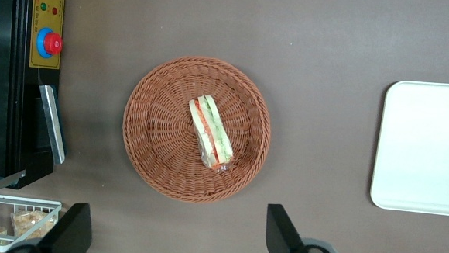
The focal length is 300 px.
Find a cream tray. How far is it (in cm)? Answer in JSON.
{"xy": [414, 147], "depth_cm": 60.0}
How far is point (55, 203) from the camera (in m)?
0.693
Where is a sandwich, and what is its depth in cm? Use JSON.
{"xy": [211, 133], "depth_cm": 58.1}
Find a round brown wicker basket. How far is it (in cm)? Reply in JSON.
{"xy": [155, 131], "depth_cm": 64.6}
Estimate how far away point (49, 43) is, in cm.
56.5
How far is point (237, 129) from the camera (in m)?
0.623
